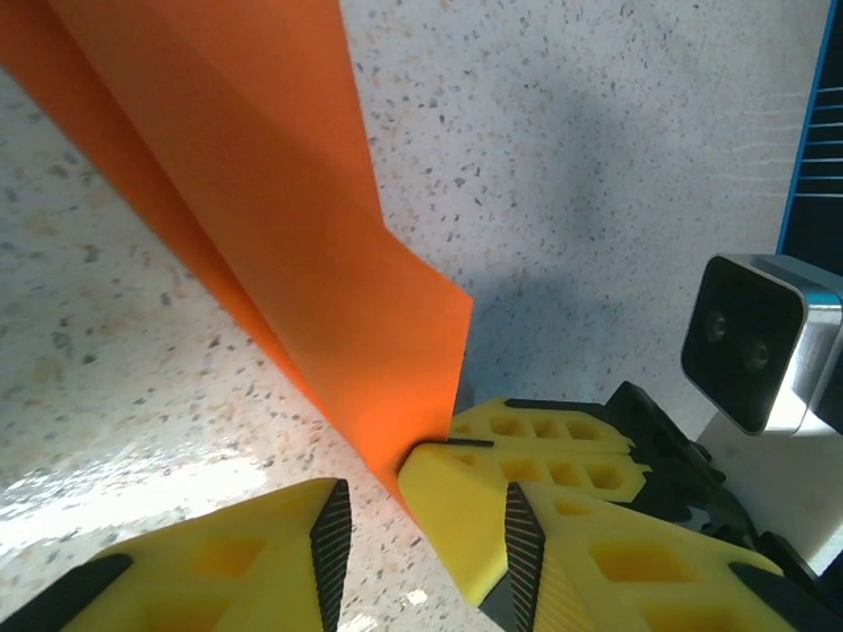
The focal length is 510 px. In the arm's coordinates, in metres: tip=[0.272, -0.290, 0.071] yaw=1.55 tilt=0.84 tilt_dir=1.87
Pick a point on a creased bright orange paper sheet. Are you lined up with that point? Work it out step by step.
Creased bright orange paper sheet: pixel (215, 108)
Spot straight below the gripper: (261, 408)
Gap right in the picture ≈ -0.007 m
Gap up in the picture ≈ 0.073 m
Picture right, in the arm's axes = (cos(yaw), sin(yaw)) = (cos(1.55), sin(1.55)) = (0.021, 1.000)
Picture up, in the arm's axes = (-sin(yaw), cos(yaw)) = (-1.000, 0.021)
Move = gap right · picture right + gap up · picture up = -0.007 · (0.021, 1.000) + 0.073 · (-1.000, 0.021) = (-0.073, -0.005) m
New position = tip + move = (0.272, -0.290) + (-0.073, -0.005) = (0.199, -0.295) m
Distance to move = √((-0.073)² + (-0.005)²) = 0.073 m
Lined up (within 0.02 m)? 0.073 ≥ 0.02, so no
